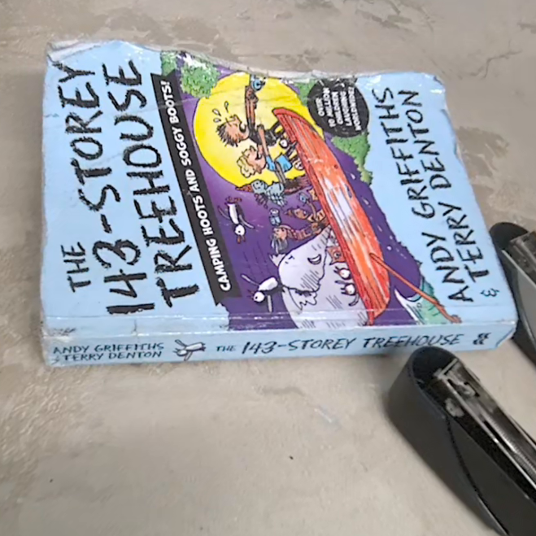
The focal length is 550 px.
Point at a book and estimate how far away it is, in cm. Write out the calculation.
Pixel: (264, 220)
Opposite edges: (43, 204), (472, 194)
Size in pixels = √((472 - 43)² + (204 - 194)²) = 429 px
Real size ≈ 19.3 cm
Distance = focal length · real size / size in pixels = 550 · 19.3 / 429 = 24.7 cm
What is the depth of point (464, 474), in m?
0.199
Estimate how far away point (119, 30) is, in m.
0.319
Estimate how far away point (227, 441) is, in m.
0.203
